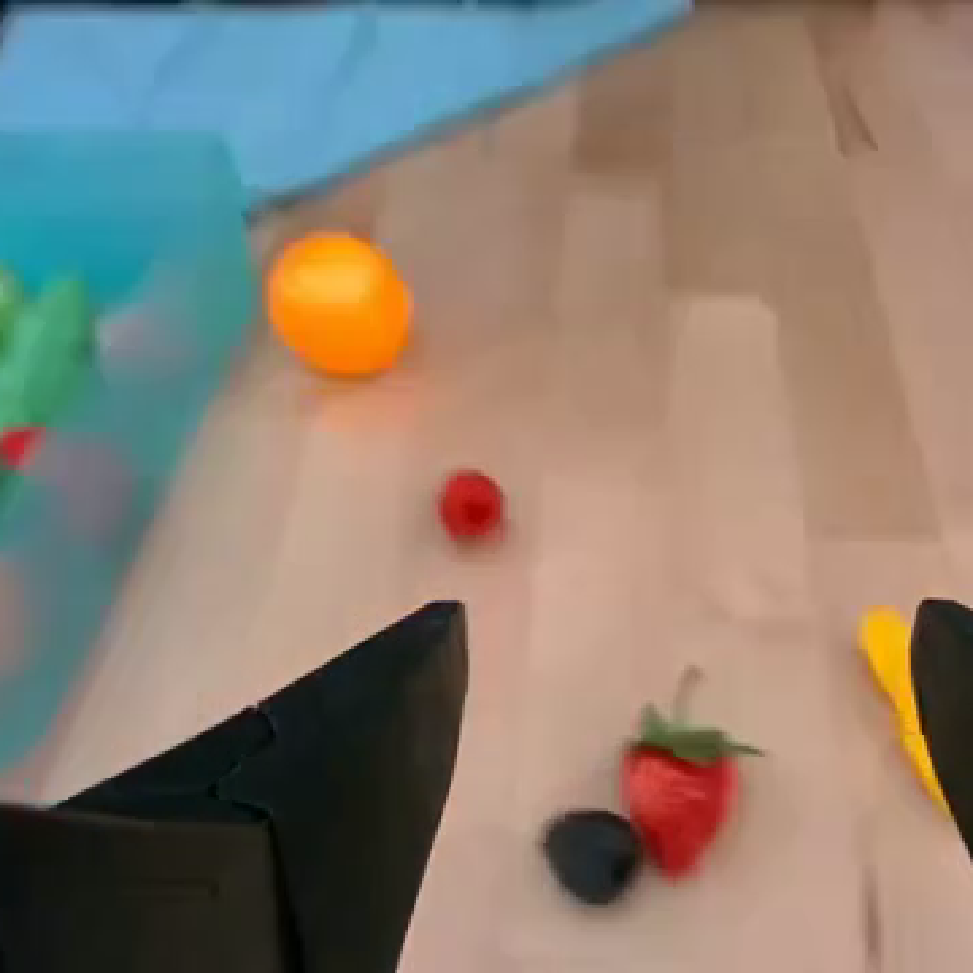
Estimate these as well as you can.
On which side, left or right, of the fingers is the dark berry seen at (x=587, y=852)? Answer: left
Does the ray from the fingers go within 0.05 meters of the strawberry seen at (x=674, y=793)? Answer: No.
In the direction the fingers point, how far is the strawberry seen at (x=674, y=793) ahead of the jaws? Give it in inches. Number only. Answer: 3.7
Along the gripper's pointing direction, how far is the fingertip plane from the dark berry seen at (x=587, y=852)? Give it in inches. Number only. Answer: 3.5
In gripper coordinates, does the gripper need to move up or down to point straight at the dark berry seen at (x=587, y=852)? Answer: down
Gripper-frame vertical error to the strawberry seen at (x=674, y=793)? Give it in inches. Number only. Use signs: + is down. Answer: 3.8
